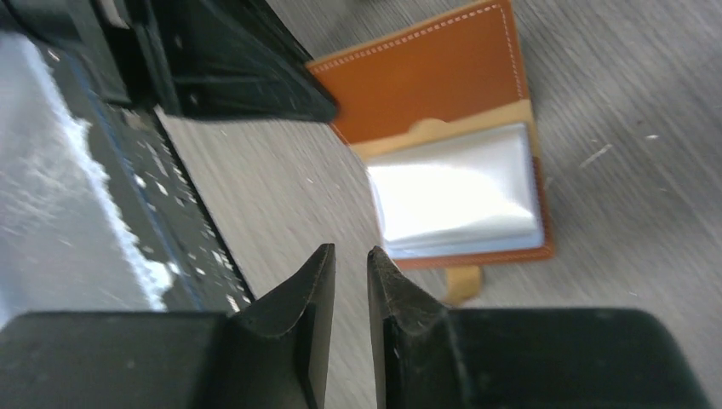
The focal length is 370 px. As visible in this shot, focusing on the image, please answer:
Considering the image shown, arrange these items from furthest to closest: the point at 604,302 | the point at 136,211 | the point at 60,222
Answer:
the point at 60,222
the point at 136,211
the point at 604,302

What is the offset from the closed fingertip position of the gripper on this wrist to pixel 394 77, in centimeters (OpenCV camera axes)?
(2.1, -8.1, 2.7)

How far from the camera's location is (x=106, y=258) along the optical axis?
1.341 feet

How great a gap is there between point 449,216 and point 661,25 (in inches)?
5.28

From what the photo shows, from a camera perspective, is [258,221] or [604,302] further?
[258,221]

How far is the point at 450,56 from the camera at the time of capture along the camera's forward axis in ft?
0.530

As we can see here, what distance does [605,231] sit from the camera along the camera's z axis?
7.63 inches

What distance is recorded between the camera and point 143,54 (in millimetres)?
166

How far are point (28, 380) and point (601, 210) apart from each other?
0.744 feet

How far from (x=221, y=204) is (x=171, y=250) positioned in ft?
0.282

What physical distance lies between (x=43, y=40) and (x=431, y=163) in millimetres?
193

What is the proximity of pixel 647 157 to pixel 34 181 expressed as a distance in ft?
2.026

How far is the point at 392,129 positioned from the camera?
0.204 metres

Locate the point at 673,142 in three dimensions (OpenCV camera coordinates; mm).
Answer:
(153, -32, 176)

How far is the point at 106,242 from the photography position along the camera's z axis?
403 mm

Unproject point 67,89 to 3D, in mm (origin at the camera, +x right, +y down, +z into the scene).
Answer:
(-316, -130, 398)

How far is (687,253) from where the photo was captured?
0.589 ft

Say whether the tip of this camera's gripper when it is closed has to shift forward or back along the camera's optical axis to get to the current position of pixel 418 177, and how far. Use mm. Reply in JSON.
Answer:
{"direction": "forward", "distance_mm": 65}

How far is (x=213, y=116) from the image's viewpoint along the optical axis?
191 millimetres

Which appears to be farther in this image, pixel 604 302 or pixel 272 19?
pixel 604 302

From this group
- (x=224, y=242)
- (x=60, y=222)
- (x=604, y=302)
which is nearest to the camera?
(x=604, y=302)

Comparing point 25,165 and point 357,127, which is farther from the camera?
point 25,165

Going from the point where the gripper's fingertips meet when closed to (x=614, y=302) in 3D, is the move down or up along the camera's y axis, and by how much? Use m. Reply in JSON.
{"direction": "down", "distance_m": 0.032}

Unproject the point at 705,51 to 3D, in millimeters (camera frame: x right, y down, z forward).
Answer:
(159, -72, 167)

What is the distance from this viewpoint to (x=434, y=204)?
0.212 m

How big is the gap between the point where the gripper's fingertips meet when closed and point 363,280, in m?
0.122
